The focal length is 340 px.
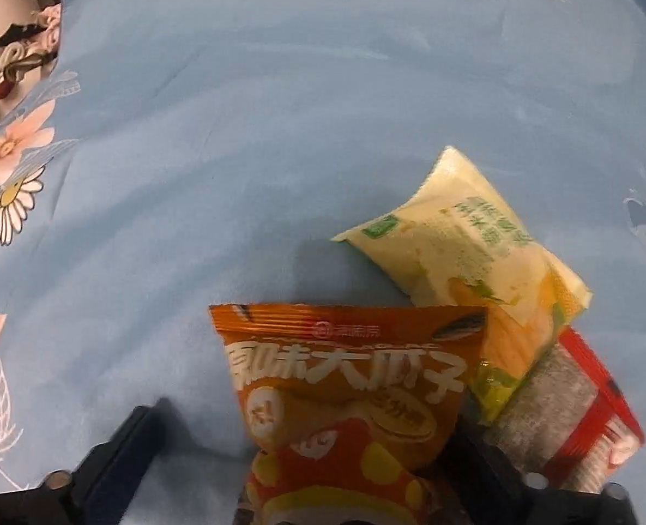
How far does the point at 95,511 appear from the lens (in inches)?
1.93

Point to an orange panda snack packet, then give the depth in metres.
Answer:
(343, 443), 0.067 metres

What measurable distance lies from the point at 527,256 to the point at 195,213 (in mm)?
136

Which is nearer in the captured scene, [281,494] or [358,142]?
[281,494]

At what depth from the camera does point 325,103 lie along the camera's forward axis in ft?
0.585

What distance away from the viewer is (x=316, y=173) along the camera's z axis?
0.151m

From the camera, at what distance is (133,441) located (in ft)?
0.245

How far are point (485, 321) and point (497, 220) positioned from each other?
6.1 centimetres

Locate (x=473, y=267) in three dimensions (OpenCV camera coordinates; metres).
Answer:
(0.053, 0.000, 0.110)

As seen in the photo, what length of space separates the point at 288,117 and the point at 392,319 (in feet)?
0.432

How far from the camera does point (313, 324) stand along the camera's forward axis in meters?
0.085

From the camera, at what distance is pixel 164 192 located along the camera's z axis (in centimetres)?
14.1

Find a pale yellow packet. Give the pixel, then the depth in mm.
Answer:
(468, 251), 115 mm

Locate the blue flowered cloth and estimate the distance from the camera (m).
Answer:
[245, 104], 0.174 m

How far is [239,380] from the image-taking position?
0.082m

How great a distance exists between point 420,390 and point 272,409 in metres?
0.037

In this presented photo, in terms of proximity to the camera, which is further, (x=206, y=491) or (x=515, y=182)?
(x=515, y=182)

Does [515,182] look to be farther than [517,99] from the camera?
No

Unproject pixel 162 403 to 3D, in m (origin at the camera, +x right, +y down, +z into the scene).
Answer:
(-0.054, 0.046, 0.096)

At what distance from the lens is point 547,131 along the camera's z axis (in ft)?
0.637
